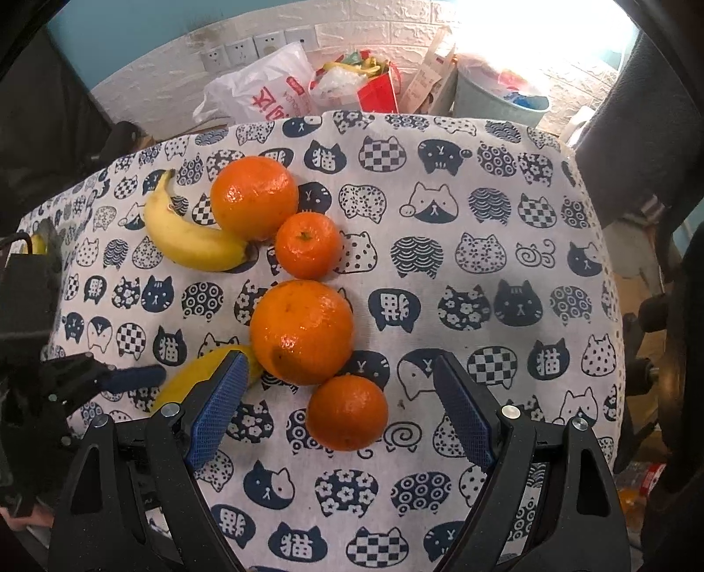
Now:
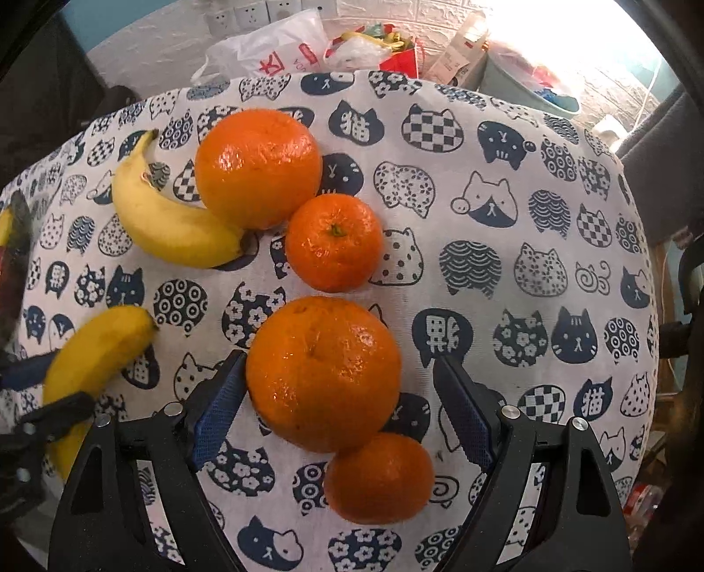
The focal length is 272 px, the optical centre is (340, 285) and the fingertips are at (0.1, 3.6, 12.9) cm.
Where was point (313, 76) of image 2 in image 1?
[291, 121]
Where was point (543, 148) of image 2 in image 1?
[479, 152]
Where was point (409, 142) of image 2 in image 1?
[364, 167]
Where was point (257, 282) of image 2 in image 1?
[258, 279]
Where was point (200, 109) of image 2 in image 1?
[207, 153]
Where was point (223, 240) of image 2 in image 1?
[232, 250]
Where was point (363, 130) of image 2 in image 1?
[330, 162]
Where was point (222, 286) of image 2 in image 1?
[233, 284]
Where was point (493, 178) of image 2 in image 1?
[434, 185]
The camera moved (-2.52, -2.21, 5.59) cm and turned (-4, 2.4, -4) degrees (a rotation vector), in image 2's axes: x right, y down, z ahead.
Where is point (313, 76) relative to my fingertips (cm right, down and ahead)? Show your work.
Same point in image 1: (291, 121)
Lens distortion: noticeable, but triangulation still works here
Corrected for the turn = (291, 121) rotated by (4, -2.4, 4) degrees = (289, 89)
Shift in x = 289 - 313 = -24 px
Pixels from centre = 289 - 340 = -51 px
Depth = (focal length × move right - pixels from centre × move ahead) / shift = (272 × (-2.52) - (-51) × 5.59) / (-24) = (-685.44 - (-285.09)) / (-24) = -400.35 / (-24) = 16.7 cm
Right of the camera ≈ -2.1 cm
Down from the camera ≈ -16.4 cm
From the fingertips = (right, down, depth) - fingertips = (-2.1, -16.4, 16.7) - (0.1, 3.6, 12.9) = (-2.2, -20.0, 3.8) cm
Between the fingers? no
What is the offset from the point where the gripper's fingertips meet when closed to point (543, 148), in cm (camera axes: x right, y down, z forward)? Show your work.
Same point in image 1: (479, 152)
Lens distortion: too large to triangulate
Estimated depth ≈ 14.1 cm
Right of the camera ≈ 15.2 cm
Down from the camera ≈ -10.3 cm
From the fingertips = (right, down, depth) - fingertips = (15.2, -10.3, 14.1) - (0.1, 3.6, 12.9) = (15.1, -13.9, 1.2) cm
Between the fingers? no
